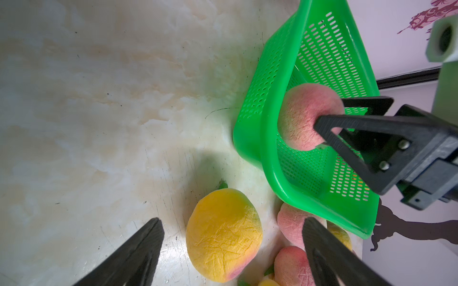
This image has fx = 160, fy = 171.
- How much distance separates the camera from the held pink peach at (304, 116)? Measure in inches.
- 7 inches
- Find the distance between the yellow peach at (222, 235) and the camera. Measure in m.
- 0.14 metres
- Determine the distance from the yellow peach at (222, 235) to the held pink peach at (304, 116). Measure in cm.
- 13 centimetres
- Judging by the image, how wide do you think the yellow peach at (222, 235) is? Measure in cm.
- 7 centimetres
